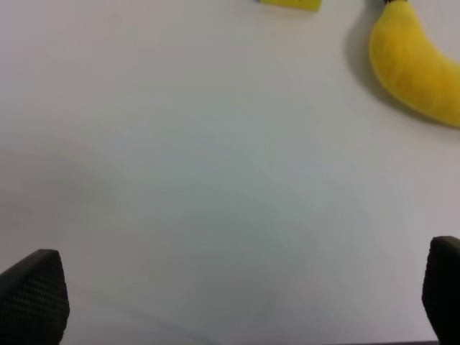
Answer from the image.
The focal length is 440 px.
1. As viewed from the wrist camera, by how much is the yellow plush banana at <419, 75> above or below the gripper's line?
0.005 m up.
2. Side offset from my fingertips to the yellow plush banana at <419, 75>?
0.145 m right.
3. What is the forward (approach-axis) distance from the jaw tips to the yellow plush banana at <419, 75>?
0.246 m.
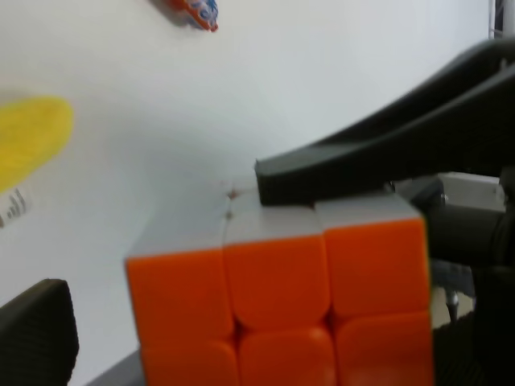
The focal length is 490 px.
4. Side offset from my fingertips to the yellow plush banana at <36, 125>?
0.123 m left.
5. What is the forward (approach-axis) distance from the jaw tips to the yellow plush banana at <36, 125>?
0.164 m.
